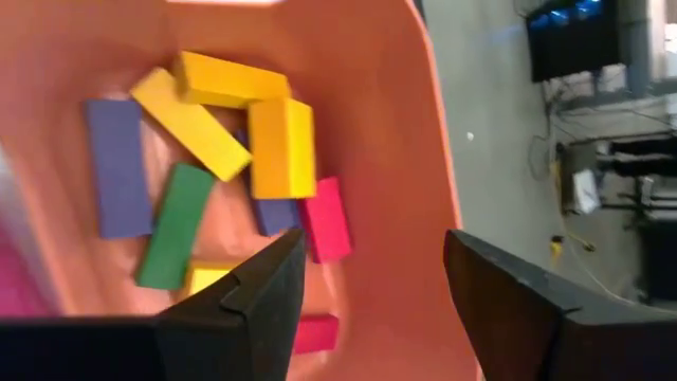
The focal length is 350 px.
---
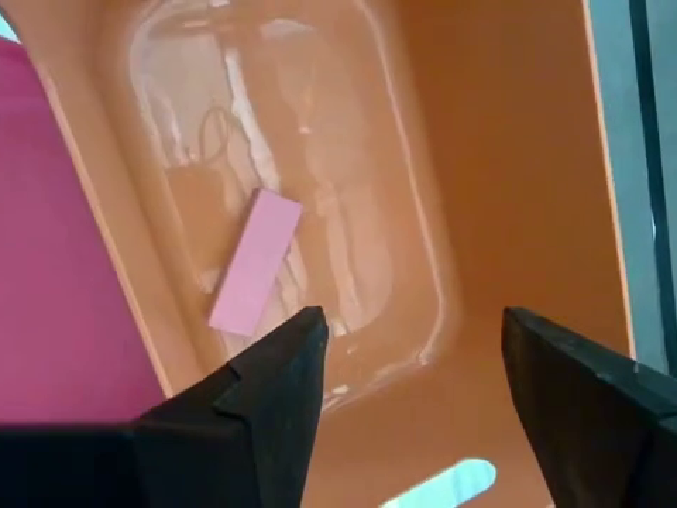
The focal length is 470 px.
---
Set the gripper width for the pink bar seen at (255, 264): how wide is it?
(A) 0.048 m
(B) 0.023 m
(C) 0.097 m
B
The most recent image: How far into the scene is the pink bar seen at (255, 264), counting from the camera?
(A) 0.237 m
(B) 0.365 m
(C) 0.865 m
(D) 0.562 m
A
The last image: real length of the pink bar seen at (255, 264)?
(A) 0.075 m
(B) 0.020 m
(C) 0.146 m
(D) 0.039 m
A
